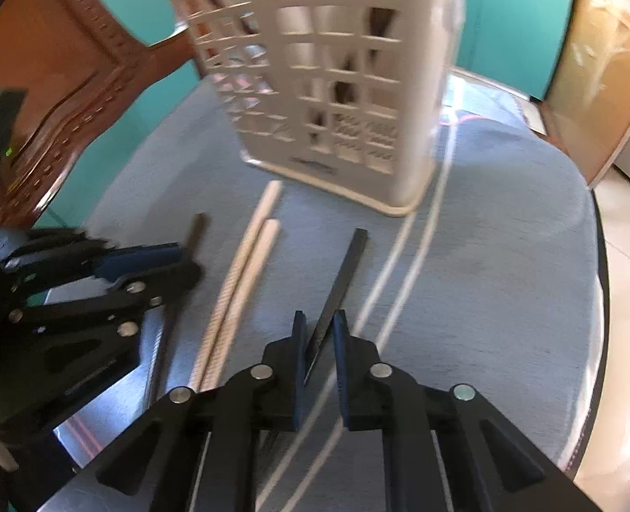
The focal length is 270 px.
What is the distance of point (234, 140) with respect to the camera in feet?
0.708

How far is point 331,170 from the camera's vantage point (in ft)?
0.537

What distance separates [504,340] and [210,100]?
331 mm

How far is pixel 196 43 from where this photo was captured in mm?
110

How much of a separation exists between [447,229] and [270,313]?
0.118m

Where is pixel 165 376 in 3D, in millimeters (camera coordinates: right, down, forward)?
(-90, 73, 133)

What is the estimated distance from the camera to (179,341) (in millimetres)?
143

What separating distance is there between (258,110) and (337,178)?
0.067 m

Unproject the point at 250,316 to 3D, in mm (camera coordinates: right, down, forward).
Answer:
(-36, 34, 146)

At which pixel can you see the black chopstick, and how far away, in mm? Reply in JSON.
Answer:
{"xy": [343, 274], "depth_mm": 148}

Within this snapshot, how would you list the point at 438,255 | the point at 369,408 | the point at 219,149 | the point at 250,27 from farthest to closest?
the point at 219,149 > the point at 438,255 > the point at 250,27 > the point at 369,408

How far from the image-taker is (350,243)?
15.8 cm

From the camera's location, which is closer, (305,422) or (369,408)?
(369,408)

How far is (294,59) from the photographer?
0.328 ft

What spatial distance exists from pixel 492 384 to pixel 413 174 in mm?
125

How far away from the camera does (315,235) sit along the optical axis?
0.541 feet

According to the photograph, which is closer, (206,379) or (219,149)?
(206,379)

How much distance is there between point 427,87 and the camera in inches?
3.45
